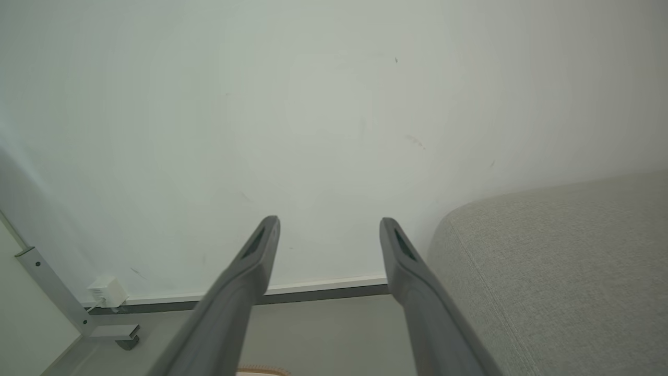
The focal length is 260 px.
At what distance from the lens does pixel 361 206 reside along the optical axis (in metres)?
0.627

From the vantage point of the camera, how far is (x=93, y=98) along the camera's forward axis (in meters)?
0.568

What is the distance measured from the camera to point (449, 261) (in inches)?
15.50

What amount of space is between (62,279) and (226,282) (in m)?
1.254

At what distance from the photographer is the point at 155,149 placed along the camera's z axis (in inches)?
24.08

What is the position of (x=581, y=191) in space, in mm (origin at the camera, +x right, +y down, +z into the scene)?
(373, -25, 367)

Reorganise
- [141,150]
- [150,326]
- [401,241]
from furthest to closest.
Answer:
[150,326], [141,150], [401,241]

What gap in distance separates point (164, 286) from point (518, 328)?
952mm

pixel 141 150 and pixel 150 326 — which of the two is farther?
pixel 150 326

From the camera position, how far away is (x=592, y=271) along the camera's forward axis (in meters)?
0.251

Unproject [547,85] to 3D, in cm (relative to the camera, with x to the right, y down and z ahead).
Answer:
(41.0, -23.3, 46.8)

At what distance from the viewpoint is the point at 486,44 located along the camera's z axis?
451mm

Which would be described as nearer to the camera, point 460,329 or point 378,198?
point 460,329

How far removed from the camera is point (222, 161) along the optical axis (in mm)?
609

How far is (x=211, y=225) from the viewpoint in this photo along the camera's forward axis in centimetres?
69.6

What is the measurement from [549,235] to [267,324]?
0.704m

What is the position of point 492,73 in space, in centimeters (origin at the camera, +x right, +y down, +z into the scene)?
(30.1, -25.5, 47.1)

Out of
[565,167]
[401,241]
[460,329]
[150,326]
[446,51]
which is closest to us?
[460,329]

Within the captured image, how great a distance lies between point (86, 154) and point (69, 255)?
426mm

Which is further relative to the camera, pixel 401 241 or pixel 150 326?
pixel 150 326

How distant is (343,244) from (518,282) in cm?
44.1

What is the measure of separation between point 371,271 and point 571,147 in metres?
0.537

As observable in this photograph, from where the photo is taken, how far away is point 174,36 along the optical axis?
0.497 metres
